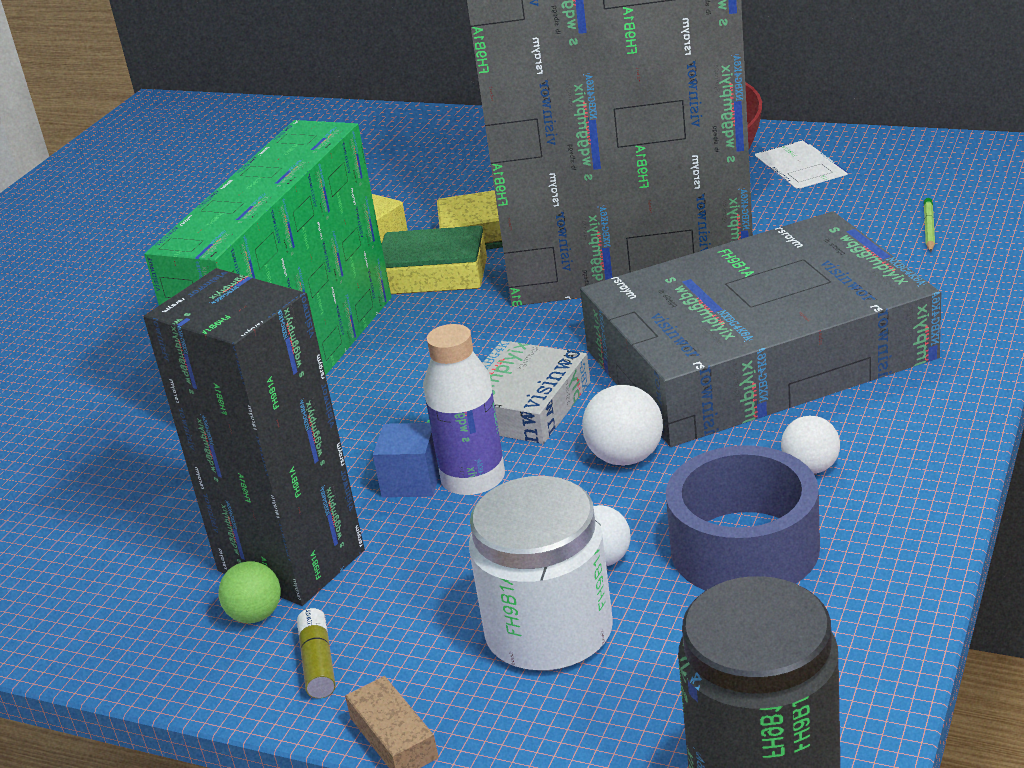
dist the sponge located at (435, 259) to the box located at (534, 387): 22 centimetres
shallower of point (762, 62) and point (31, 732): point (762, 62)
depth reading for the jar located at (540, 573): 93 centimetres
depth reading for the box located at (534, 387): 119 centimetres
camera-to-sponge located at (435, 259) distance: 136 centimetres
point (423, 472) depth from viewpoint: 112 centimetres
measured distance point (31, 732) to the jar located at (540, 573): 122 centimetres
